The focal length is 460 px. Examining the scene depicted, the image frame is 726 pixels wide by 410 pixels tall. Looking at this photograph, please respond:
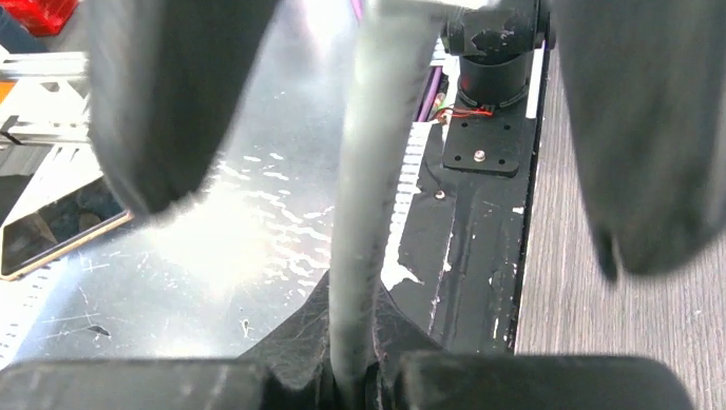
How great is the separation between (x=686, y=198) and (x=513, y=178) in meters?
0.40

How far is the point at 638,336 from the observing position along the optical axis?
0.33m

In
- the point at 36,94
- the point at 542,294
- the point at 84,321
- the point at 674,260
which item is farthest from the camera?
the point at 36,94

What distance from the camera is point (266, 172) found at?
0.49m

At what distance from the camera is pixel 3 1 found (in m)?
2.30

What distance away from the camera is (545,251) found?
0.38 meters

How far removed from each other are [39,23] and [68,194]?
2460mm

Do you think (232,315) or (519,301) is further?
(232,315)

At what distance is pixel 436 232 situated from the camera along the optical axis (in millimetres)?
405

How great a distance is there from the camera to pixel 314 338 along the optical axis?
0.284ft

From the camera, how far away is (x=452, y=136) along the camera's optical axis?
0.45 m

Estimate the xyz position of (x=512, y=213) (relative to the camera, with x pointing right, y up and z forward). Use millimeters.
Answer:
(131, -8, 400)

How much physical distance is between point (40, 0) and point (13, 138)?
2295mm

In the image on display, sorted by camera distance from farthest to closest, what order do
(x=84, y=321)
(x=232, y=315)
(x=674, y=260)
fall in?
(x=84, y=321) > (x=232, y=315) > (x=674, y=260)

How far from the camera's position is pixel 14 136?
1.970 feet

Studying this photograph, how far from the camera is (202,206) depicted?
486 millimetres

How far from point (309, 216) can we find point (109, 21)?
0.41m

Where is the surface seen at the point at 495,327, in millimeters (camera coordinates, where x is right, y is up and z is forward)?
(104, -97, 354)

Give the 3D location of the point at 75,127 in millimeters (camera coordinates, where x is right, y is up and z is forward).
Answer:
(-359, 97, 570)

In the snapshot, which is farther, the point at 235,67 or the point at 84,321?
the point at 84,321

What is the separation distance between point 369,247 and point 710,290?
376 millimetres

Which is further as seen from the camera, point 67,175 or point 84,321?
point 67,175

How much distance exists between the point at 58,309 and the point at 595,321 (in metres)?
0.51
